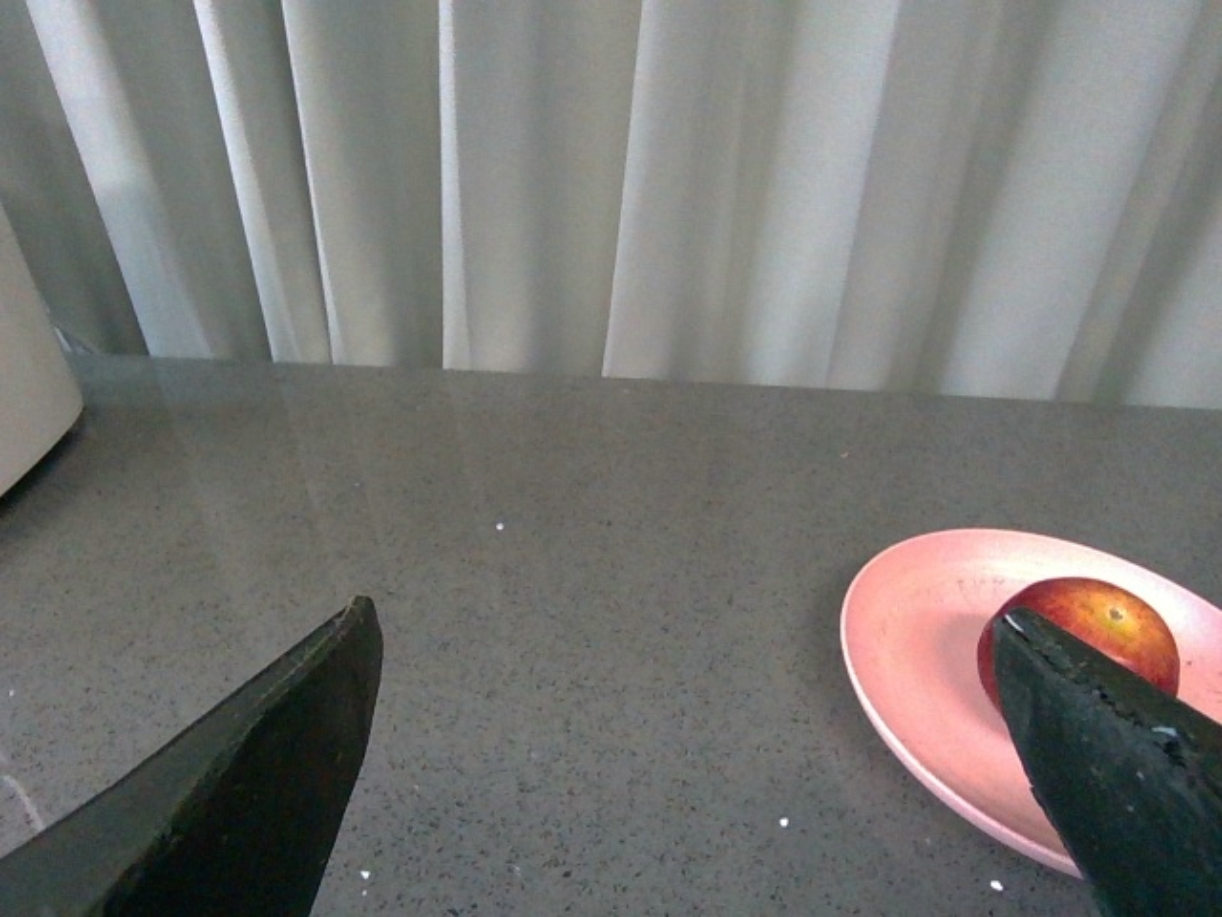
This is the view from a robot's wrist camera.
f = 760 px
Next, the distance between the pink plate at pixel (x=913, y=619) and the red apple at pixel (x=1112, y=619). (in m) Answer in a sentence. The distance of the pink plate at pixel (x=913, y=619) from the red apple at pixel (x=1112, y=619) is about 0.114 metres.
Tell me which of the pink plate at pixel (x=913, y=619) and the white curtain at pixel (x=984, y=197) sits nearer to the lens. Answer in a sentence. For the pink plate at pixel (x=913, y=619) versus the white curtain at pixel (x=984, y=197), closer to the camera is the pink plate.
